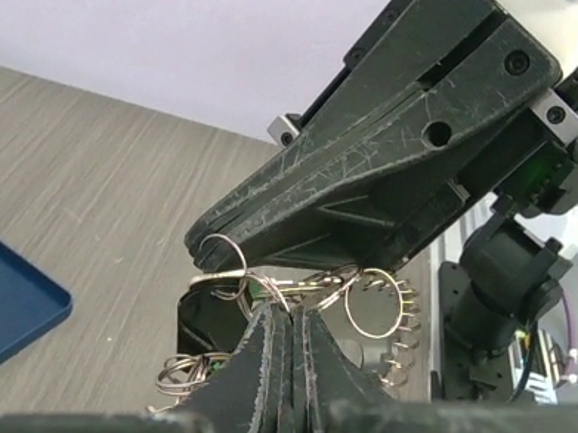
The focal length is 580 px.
(1) Is it more than 200 centimetres from the camera to pixel column 90, row 49? Reply YES or NO.
Solution: NO
(2) Which of these is closer to the viewer: pixel column 192, row 268 or pixel column 287, row 407?
Solution: Pixel column 287, row 407
(3) Identify the one closer to the camera: pixel column 210, row 417 or pixel column 206, row 249.
Solution: Pixel column 210, row 417
(4) How much is the distance from pixel column 90, row 49 to pixel column 435, row 334, in centimeters? Say it as you would aloud.
Solution: Fifty-eight centimetres
